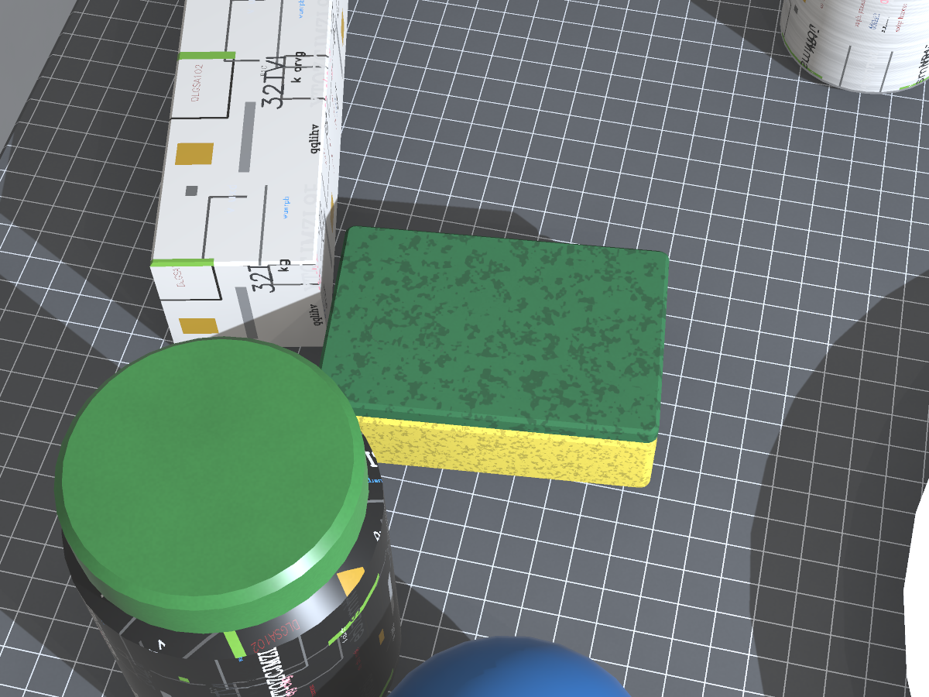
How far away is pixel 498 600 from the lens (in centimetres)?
39.8

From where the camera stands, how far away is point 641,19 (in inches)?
19.88

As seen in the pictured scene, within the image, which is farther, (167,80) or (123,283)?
(167,80)

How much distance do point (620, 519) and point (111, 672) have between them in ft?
0.44

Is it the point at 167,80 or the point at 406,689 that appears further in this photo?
the point at 167,80

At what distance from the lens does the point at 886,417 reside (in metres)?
0.42

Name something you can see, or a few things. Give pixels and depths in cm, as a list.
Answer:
- jar [230,527]: 30.3 cm

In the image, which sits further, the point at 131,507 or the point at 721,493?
the point at 721,493

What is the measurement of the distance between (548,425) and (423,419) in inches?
1.23

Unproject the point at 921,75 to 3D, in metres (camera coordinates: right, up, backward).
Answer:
(0.138, 0.082, -0.479)

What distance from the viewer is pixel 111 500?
1.006 ft

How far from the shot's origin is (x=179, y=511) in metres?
0.30

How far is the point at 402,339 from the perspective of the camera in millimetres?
404

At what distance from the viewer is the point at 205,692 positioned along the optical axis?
326mm

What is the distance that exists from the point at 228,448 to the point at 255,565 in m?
0.03

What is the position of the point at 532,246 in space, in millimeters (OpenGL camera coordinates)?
(18, 27, -419)

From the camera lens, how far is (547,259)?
1.368 ft

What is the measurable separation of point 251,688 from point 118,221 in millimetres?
186
